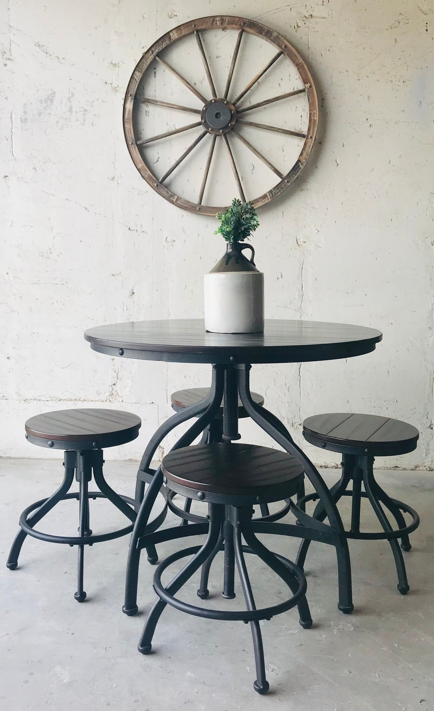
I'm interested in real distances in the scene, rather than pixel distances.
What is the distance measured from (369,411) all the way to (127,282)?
1.63 m

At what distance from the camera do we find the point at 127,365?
3.41m

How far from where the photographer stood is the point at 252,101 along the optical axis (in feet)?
10.4

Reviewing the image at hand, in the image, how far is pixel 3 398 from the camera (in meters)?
3.49

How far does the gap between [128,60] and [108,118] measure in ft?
1.13

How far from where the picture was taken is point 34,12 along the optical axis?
324 centimetres

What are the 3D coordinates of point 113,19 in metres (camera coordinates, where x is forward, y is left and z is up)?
(3.21, 0.60, 1.94)

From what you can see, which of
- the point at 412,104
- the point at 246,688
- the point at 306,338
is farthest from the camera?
the point at 412,104

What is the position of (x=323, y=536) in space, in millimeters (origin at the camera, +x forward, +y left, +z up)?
(1834, -353, -599)

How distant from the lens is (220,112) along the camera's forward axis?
3.14m

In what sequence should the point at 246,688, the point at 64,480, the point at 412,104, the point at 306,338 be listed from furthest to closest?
the point at 412,104 → the point at 64,480 → the point at 306,338 → the point at 246,688

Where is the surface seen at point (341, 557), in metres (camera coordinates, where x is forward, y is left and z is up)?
(1.83, -0.41, -0.67)

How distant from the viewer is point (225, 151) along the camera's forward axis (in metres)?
3.20

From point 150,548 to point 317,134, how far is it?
2391mm

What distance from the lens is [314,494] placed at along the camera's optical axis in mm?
2307

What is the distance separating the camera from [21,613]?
5.86ft

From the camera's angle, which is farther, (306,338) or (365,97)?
(365,97)

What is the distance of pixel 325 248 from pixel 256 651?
2.30 metres

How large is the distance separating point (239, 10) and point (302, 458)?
2.60 metres

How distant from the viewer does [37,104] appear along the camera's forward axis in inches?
130

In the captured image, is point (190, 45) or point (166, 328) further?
point (190, 45)

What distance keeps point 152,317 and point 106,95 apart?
52.1 inches

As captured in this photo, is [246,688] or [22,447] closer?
[246,688]
